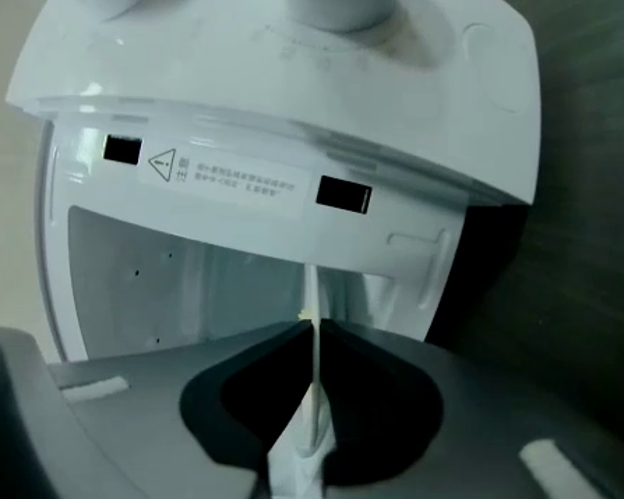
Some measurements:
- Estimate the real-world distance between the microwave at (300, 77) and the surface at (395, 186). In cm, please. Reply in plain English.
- I'd say 5.2 centimeters.
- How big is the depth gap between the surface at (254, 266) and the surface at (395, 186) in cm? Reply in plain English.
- Around 26.2 centimeters, I think.
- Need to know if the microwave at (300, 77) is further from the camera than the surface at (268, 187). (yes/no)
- No
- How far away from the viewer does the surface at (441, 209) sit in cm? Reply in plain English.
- Somewhere near 7.8 centimeters.
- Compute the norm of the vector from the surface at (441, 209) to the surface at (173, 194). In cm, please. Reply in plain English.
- The distance is about 10.8 centimeters.
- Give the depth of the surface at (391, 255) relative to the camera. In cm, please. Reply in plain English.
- 8.3 centimeters from the camera.
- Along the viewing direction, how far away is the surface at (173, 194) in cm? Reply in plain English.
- 7.3 centimeters from the camera.
